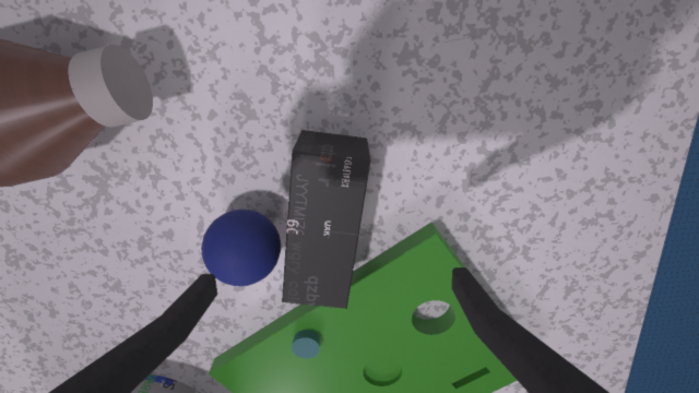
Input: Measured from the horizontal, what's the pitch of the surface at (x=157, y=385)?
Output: 83°
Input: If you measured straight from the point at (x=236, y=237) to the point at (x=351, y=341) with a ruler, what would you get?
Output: 4.1 in
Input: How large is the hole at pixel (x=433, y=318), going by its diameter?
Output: 1.0 in
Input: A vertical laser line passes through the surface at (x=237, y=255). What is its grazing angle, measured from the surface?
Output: 68°
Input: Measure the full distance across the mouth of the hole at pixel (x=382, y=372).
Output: 1.0 in
